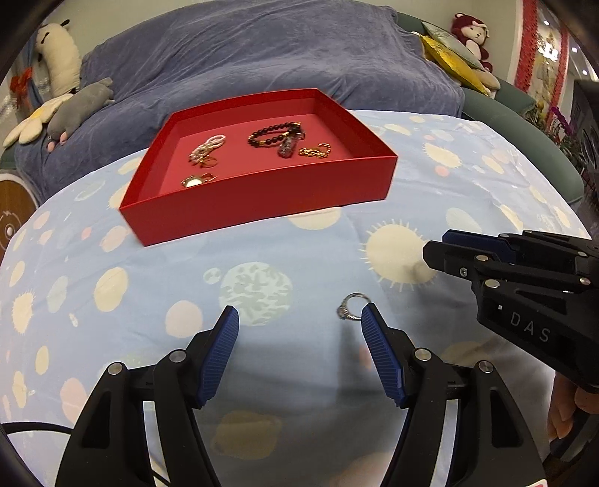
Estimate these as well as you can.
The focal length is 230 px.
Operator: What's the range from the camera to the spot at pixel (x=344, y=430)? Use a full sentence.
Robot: Relative to the camera, the spot at pixel (x=344, y=430) sits at a depth of 100 millimeters.
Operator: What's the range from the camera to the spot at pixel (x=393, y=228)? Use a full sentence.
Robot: Relative to the camera, the spot at pixel (x=393, y=228) sits at a depth of 192 millimeters.
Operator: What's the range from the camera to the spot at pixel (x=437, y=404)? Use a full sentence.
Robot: Relative to the camera, the spot at pixel (x=437, y=404) sits at a depth of 49 millimeters.
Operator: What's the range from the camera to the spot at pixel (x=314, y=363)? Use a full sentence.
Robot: Relative to the camera, the spot at pixel (x=314, y=363) sits at a depth of 127 millimeters.
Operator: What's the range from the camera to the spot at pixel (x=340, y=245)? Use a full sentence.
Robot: Relative to the camera, the spot at pixel (x=340, y=245) sits at a depth of 181 millimeters.
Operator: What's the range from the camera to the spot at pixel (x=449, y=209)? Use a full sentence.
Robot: Relative to the camera, the spot at pixel (x=449, y=209) sits at a depth of 211 millimeters.
